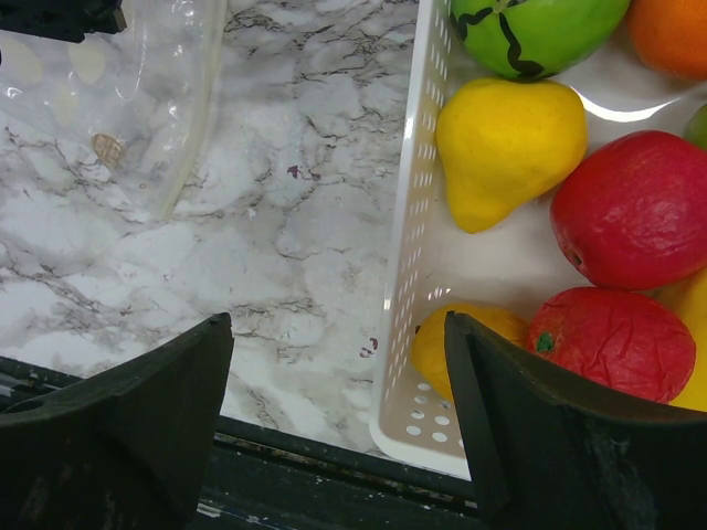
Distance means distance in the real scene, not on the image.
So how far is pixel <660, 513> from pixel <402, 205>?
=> roughly 16.7 centimeters
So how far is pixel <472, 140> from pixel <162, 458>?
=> roughly 18.6 centimeters
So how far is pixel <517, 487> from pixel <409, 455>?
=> roughly 15.8 centimeters
